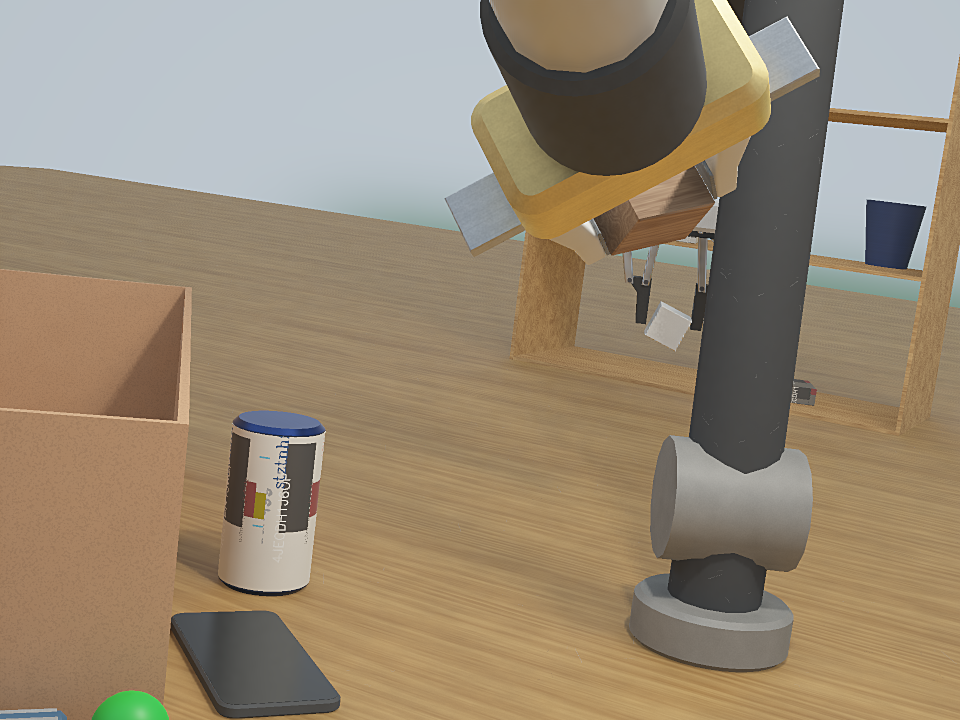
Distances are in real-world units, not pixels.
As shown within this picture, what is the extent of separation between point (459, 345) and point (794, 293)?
4.705 ft

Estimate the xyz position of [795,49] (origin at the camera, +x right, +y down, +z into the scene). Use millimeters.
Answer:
(104, -102, 447)

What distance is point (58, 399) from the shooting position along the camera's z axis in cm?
126.9

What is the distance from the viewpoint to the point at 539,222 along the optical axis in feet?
1.41

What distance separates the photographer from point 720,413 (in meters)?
0.93

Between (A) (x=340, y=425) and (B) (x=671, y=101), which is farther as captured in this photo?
(A) (x=340, y=425)

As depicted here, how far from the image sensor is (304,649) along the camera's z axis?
85.5 cm

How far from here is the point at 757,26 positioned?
0.92 meters

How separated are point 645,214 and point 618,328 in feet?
7.89

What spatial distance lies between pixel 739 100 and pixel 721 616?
0.58 m

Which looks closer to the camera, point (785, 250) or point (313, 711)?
point (313, 711)

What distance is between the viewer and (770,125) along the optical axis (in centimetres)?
91.5

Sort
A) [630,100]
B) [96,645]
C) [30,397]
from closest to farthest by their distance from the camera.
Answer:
1. [630,100]
2. [96,645]
3. [30,397]

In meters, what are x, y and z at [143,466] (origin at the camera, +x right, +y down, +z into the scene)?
(-0.174, 0.055, 0.702)

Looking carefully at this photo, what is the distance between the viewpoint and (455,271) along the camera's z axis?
379.1 centimetres

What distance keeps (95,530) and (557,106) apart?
1.408ft

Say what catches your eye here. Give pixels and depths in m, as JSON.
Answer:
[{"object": "block", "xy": [657, 214], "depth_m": 0.499}, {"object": "can", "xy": [271, 502], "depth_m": 0.948}]

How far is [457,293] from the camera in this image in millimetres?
3203
